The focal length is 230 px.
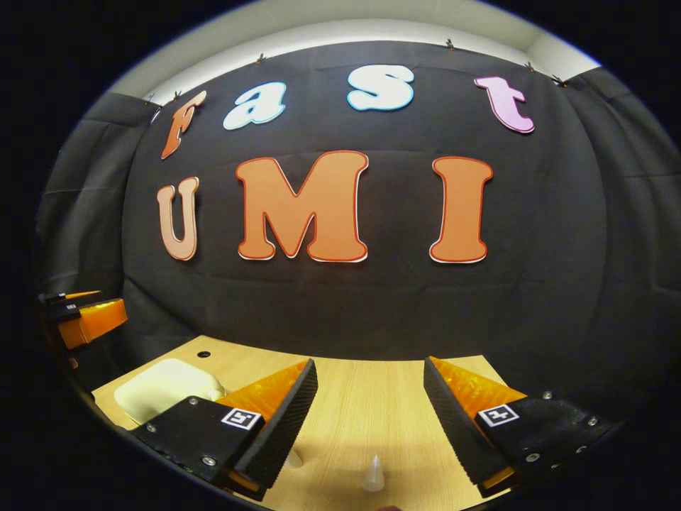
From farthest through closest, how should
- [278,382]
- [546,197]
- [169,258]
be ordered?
[169,258], [546,197], [278,382]

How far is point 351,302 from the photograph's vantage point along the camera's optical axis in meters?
0.574

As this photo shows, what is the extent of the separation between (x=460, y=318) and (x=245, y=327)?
0.653 m

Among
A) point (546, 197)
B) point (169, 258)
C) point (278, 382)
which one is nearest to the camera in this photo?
point (278, 382)

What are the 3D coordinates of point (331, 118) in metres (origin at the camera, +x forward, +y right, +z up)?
(0.482, -0.032, 0.391)

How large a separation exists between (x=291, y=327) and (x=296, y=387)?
21.95 inches

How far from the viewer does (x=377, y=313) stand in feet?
1.871

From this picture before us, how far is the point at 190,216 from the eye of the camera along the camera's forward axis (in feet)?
1.923

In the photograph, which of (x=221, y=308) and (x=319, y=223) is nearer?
(x=319, y=223)

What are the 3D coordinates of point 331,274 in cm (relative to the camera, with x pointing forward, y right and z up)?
(56.0, -2.2, -5.2)

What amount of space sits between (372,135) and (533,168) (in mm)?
455

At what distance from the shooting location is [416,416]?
0.365m

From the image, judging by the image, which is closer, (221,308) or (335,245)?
(335,245)

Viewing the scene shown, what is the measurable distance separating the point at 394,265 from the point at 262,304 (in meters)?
0.389

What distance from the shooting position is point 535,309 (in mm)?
466

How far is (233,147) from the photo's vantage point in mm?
532

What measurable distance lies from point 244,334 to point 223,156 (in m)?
0.632

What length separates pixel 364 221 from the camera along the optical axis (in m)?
0.518

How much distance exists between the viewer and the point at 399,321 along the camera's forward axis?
56.7cm

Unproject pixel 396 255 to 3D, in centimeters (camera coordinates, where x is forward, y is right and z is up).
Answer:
(52.4, 13.2, 0.1)

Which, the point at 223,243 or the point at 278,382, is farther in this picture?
the point at 223,243

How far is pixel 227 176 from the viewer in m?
0.548

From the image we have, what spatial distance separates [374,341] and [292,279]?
299 millimetres
